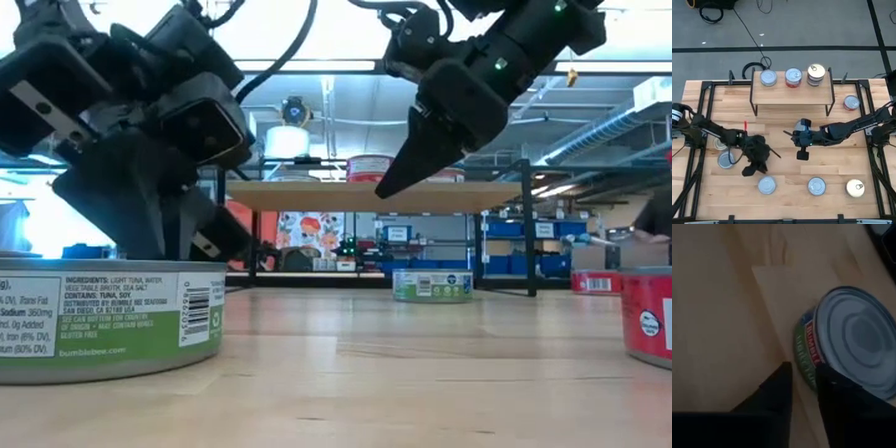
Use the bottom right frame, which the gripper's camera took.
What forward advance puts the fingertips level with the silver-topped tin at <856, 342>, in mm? 31 millimeters ahead.
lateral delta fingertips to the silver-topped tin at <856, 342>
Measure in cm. Close to 3.6 centimeters right.
